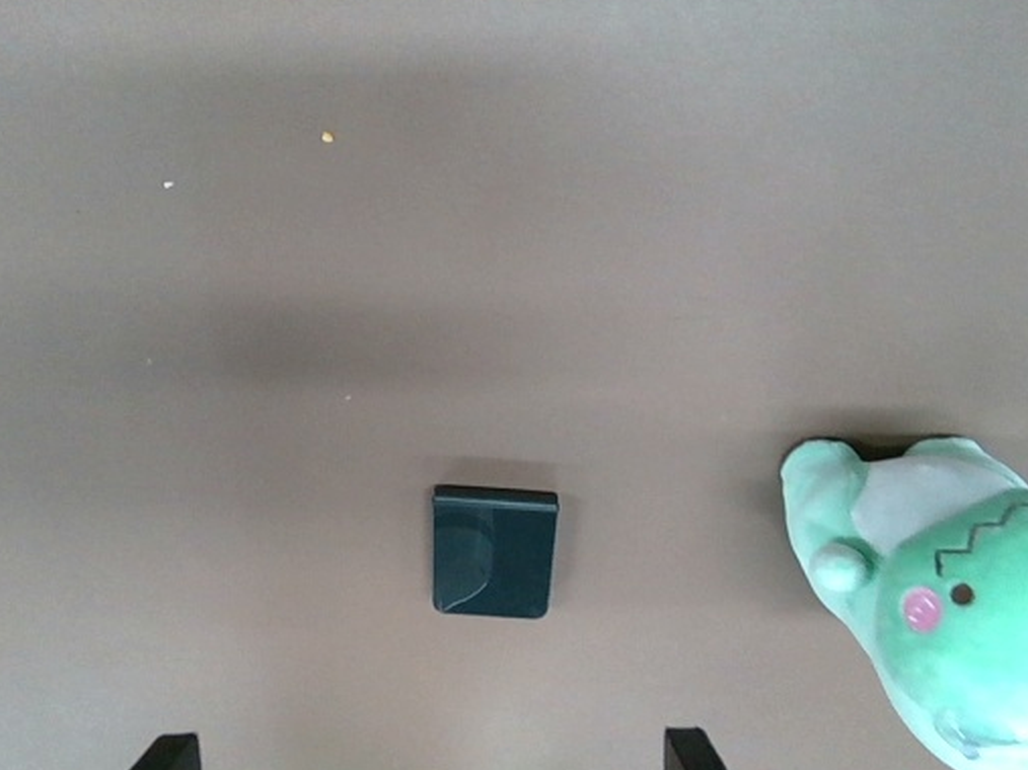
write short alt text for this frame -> A dark square object and a green plush toy on a plain grey-brown surface.
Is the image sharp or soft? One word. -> Soft
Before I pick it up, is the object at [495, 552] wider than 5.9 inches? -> No.
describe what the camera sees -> A dark, squarish flat object lies on a plain grey-brown surface, with a green plush toy partly cut off at the right edge. A few tiny crumbs are scattered on the upper left, and two dark gripper tips show along the bottom edge.
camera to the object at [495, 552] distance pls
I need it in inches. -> 17.9
